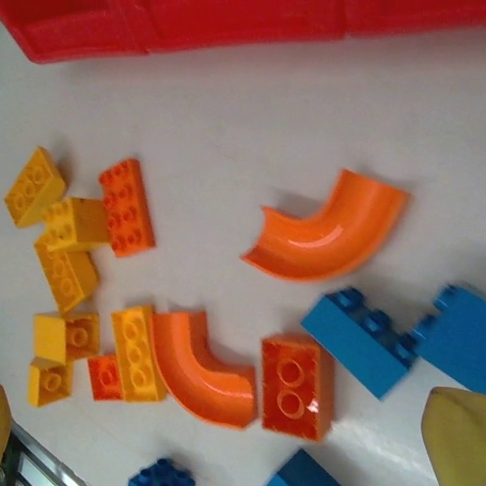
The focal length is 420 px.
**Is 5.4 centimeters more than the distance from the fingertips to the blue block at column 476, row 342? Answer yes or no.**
no

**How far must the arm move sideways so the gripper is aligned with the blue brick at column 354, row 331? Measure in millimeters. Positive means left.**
-60

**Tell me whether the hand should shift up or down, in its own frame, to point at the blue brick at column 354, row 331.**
down

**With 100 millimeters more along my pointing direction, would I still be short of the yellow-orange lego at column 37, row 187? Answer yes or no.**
yes

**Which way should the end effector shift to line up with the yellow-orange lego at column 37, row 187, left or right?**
left

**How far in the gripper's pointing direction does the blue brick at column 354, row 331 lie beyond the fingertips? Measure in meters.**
0.080

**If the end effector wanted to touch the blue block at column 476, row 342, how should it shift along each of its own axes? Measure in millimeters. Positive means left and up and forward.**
[-98, -27, 57]

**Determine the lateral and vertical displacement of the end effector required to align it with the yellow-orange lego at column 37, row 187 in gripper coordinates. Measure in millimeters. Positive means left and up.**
[139, -27]

